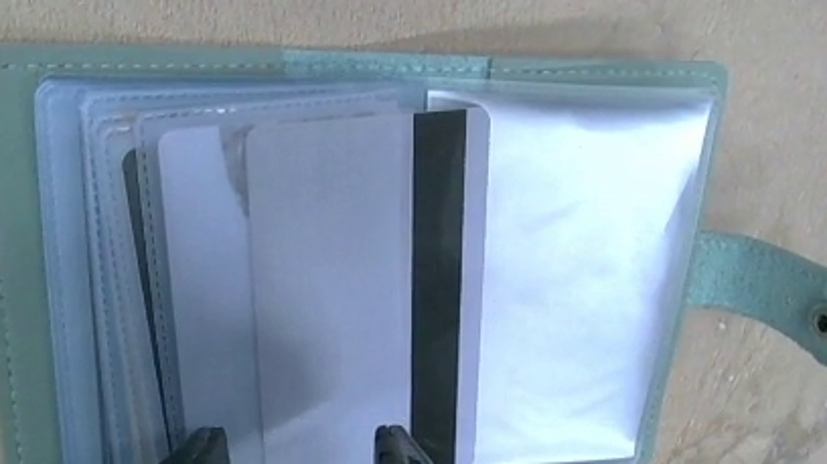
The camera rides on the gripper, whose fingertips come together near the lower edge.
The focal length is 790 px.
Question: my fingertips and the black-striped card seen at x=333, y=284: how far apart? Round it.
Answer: 0.03 metres.

